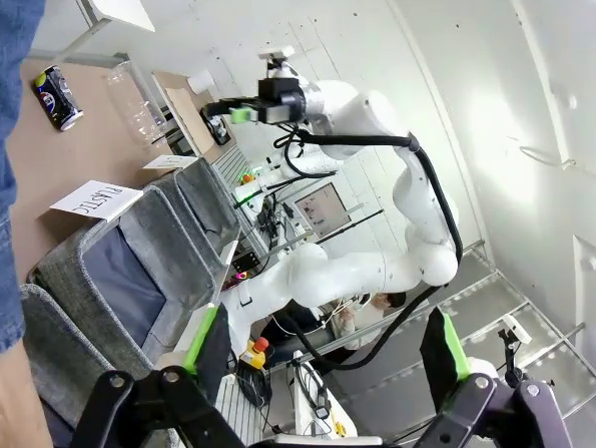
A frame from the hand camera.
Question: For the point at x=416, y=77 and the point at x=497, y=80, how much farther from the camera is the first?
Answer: around 2.7 ft

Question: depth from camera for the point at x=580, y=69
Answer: around 5.3 ft

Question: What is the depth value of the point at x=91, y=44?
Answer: around 9.3 ft

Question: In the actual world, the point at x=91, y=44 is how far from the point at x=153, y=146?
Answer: around 9.8 ft

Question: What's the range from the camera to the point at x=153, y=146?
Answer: around 2.9 ft

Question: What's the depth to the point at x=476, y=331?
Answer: around 10.4 ft

